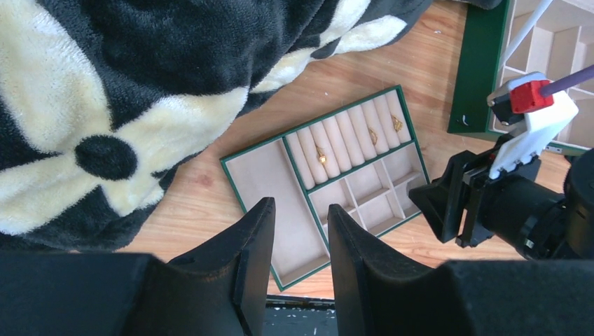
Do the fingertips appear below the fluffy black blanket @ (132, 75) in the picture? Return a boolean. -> true
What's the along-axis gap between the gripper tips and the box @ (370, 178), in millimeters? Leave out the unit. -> 148
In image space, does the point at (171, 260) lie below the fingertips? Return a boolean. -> true
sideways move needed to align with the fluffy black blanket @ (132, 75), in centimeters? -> left by 7.8
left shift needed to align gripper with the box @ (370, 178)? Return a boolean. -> false
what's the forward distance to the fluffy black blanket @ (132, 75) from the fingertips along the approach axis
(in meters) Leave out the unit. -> 0.039
